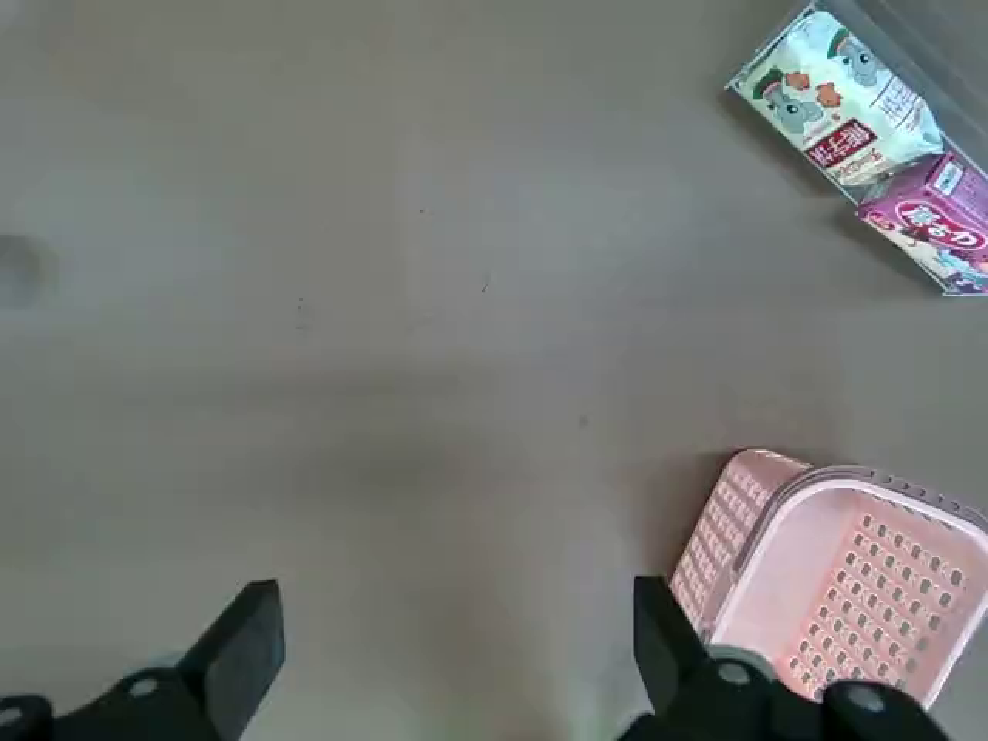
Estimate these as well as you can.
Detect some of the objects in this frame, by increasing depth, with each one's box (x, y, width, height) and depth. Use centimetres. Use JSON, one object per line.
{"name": "white snack bag", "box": [736, 11, 207, 176], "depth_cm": 48.7}
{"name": "pink snack box", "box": [858, 153, 130, 143], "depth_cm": 49.7}
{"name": "pink plastic basket", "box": [672, 449, 316, 258], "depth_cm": 65.5}

